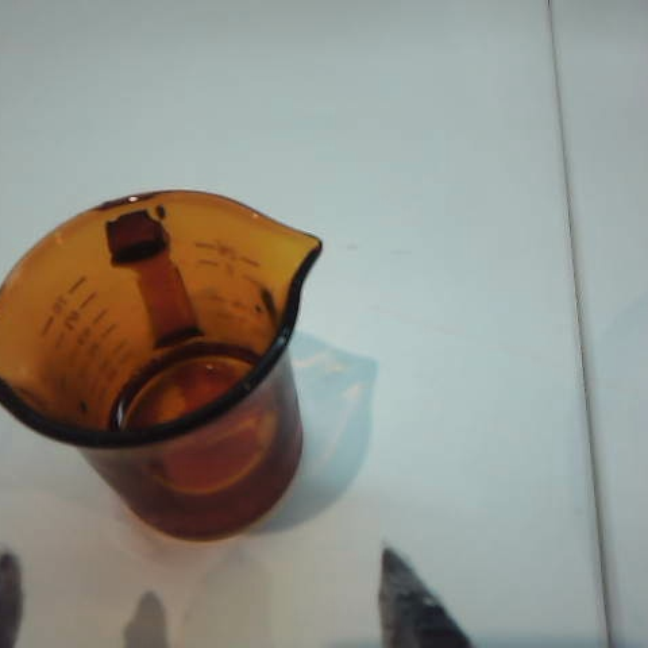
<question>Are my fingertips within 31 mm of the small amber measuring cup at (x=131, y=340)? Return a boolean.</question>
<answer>False</answer>
